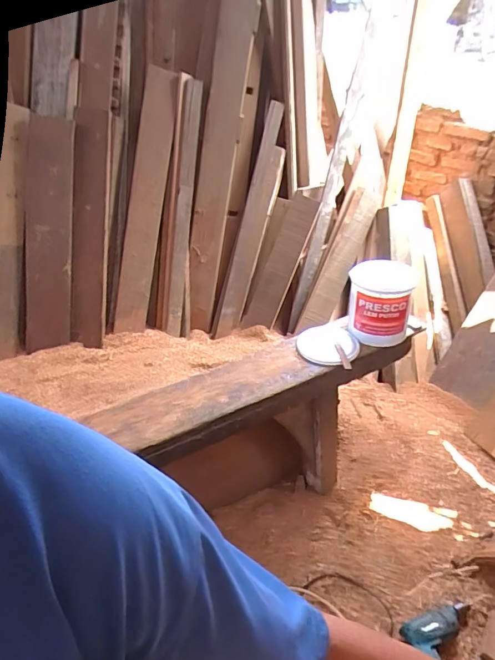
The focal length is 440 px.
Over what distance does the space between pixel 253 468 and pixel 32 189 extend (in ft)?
3.535

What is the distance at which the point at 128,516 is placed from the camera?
20.7 cm

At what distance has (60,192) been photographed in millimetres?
1319

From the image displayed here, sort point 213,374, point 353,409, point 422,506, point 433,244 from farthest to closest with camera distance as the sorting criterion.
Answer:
point 433,244
point 353,409
point 422,506
point 213,374

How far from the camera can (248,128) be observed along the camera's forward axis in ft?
5.120

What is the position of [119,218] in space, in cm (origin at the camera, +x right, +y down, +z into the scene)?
(-42.1, -36.6, 145.1)

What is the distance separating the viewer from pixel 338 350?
1.226m

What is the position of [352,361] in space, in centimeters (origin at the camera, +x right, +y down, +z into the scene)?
(28.6, 8.5, 119.9)

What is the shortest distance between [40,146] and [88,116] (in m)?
0.173

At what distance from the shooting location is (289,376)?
1.166 m

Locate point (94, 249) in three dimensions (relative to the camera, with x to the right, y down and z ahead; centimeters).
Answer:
(-49.0, -25.9, 141.2)

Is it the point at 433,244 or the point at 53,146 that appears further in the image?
the point at 433,244

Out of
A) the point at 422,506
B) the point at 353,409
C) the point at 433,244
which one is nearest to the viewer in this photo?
the point at 422,506

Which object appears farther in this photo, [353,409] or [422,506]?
[353,409]

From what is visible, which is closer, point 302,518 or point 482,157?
point 302,518

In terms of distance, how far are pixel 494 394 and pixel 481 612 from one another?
0.724m

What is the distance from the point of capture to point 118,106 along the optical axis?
135.8cm

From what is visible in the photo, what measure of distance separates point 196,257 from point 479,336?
114.3 centimetres

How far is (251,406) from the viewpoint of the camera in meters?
1.087

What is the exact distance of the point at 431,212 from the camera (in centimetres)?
184.7

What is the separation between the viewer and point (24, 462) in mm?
184

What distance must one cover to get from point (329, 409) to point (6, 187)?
1125 mm

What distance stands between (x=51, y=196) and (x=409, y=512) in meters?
1.486
